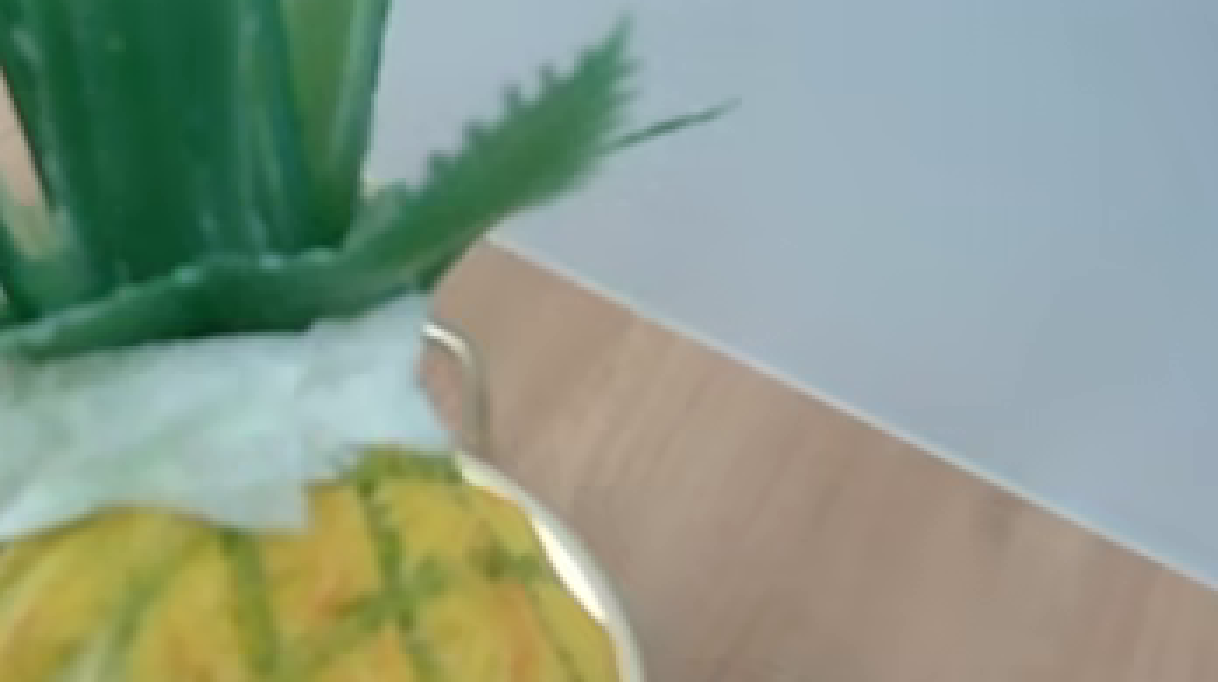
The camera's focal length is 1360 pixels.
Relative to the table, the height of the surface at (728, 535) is 0 millimetres.
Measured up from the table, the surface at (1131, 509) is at 16 millimetres.
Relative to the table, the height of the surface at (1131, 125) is 150 millimetres.
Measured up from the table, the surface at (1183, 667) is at 0 millimetres.
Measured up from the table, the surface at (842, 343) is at 30 millimetres.
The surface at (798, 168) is 94 millimetres above the table.
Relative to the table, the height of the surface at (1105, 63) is 163 millimetres.
